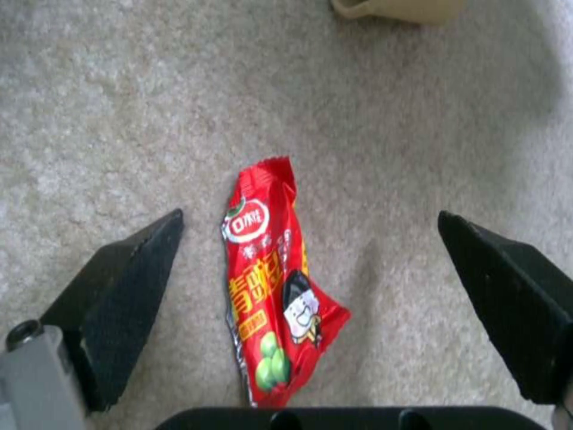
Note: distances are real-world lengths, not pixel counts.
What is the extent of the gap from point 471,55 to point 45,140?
0.26 metres

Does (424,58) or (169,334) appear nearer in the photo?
(169,334)

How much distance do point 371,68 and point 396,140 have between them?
0.116ft

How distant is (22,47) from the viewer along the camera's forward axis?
10.7 cm

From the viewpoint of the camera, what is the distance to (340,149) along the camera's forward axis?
0.505 feet

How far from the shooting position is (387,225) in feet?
0.52

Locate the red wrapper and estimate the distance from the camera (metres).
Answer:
(271, 286), 0.117 metres

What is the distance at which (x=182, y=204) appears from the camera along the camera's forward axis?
11.9cm

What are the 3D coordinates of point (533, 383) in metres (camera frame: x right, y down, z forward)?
(0.064, 0.033, 0.074)

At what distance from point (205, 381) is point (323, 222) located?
0.07m

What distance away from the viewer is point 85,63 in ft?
0.37

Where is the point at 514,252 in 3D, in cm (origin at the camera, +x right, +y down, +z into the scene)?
(6.7, 0.8, 8.4)

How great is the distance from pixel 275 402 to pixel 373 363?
5.6cm

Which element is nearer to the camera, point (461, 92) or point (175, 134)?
point (175, 134)

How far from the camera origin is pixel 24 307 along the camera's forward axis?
9.5cm

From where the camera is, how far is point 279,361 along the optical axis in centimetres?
11.1

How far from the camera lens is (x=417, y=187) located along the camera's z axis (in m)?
0.17

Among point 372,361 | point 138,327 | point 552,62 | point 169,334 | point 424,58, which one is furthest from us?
point 552,62
